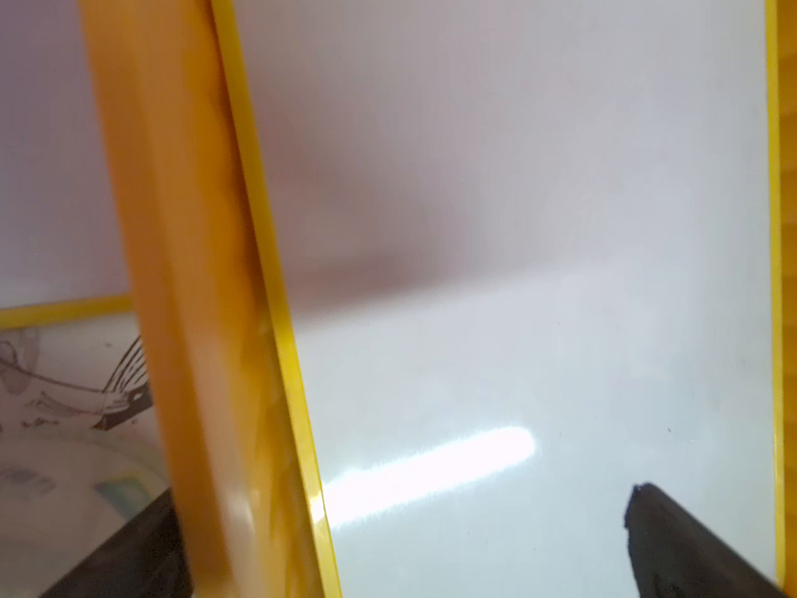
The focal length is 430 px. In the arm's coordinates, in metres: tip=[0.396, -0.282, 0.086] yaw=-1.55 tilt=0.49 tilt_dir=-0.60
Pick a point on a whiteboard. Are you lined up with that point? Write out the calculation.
Whiteboard: pixel (500, 83)
Going straight down, the gripper lands at: (370, 407)
Offset right in the image ≈ 0.041 m
Offset up in the image ≈ 0.102 m
Image right, in the arm's axes = (cos(yaw), sin(yaw)) = (cos(-1.55), sin(-1.55)) = (0.021, -1.000)
Image up, in the arm's axes = (-sin(yaw), cos(yaw)) = (1.000, 0.021)
Move = offset right * image right + offset up * image up = 0.041 * (0.021, -1.000) + 0.102 * (1.000, 0.021) = (0.103, -0.039) m
New position = tip + move = (0.396, -0.282) + (0.103, -0.039) = (0.499, -0.321) m
Length of the move = sqrt(0.103^2 + (-0.039)^2) = 0.110 m
Lined up (within 0.02 m)? 0.110 >= 0.02, so no
